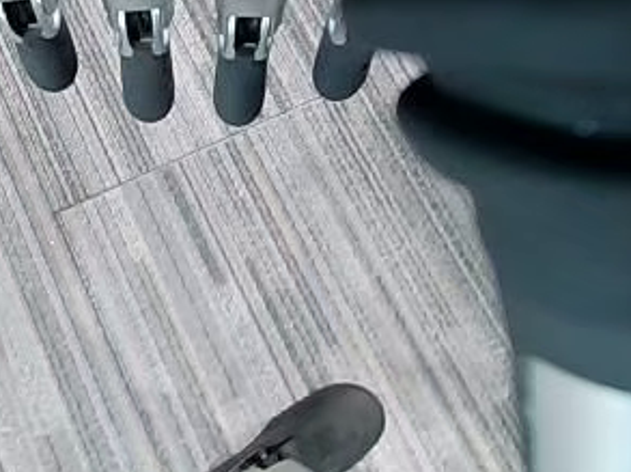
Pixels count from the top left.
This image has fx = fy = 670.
(1) Ranking point 216,466 and point 623,307 by distance from the camera, which comes out farther?
(A) point 623,307
(B) point 216,466
Solution: (B)
(2) How far into the scene is point 319,429, counting from the camera?
(A) 21 inches
(B) 75 inches
(C) 40 inches
Solution: (A)
(3) Need depth of point 169,358 from the camera.
(A) 13 inches
(B) 23 inches
(C) 40 inches
(D) 70 inches
Solution: (B)
(4) So how far away from us is point 253,384 in this picture?
(A) 89 inches
(B) 23 inches
(C) 45 inches
Solution: (B)
